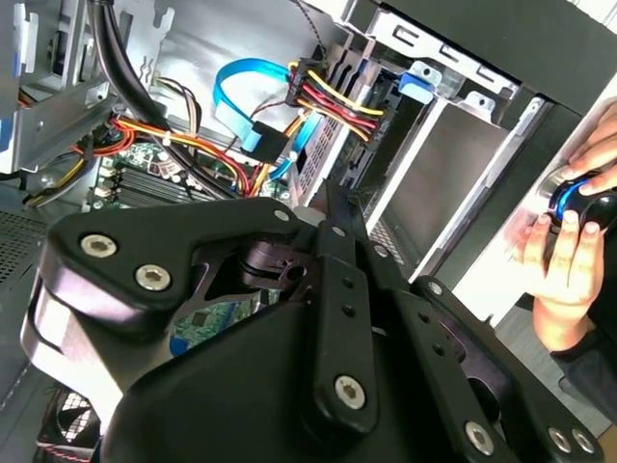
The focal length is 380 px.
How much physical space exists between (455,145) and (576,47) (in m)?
0.105

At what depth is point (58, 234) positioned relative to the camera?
0.068 metres

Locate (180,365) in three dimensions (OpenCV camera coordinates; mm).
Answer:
(-21, 22, 63)

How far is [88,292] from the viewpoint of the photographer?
0.066 m

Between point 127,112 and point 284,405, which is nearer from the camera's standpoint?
point 284,405

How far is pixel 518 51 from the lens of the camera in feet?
0.567

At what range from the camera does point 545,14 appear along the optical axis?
166 millimetres

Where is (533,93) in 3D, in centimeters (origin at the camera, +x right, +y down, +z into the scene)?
(11.2, -6.7, 18.7)

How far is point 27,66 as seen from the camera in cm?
15.8

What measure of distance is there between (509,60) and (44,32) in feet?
0.975

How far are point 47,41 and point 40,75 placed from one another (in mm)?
25

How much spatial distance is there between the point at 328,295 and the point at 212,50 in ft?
0.956

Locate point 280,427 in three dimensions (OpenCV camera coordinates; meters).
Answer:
(-0.004, 0.032, 0.060)

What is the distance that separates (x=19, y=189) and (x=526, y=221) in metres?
0.523

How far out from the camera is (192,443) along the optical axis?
5.2cm

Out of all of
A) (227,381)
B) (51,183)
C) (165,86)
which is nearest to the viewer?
(227,381)

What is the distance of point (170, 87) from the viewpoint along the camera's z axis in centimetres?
28.4

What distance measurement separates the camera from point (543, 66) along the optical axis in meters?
0.177

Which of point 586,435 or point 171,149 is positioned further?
point 171,149

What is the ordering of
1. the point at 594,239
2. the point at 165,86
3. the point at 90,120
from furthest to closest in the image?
the point at 594,239, the point at 165,86, the point at 90,120

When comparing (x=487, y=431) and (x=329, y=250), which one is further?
(x=329, y=250)

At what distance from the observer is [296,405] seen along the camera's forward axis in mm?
65

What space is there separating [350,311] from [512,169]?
16.3 cm
